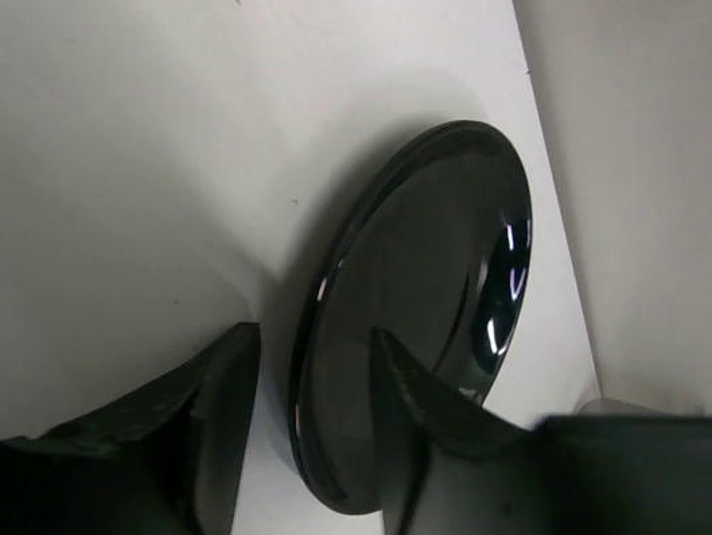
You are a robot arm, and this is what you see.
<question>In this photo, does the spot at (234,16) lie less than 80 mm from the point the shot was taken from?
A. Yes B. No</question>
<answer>B. No</answer>
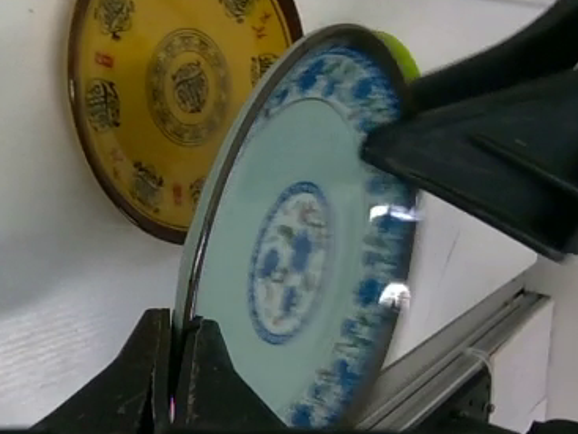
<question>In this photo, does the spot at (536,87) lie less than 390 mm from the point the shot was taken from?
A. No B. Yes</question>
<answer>B. Yes</answer>
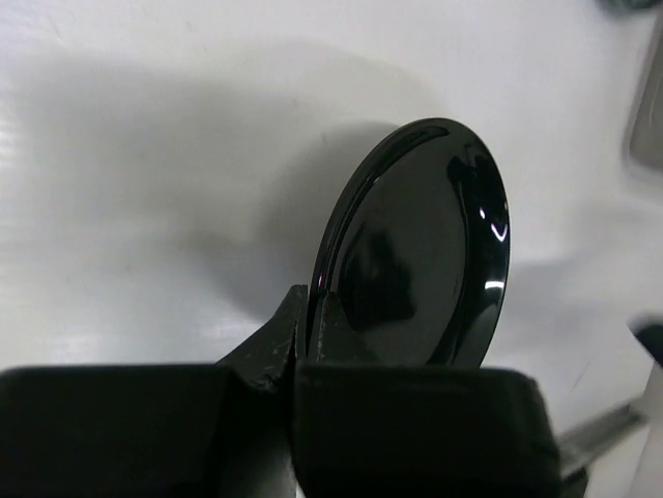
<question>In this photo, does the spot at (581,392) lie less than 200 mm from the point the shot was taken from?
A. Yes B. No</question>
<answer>B. No</answer>
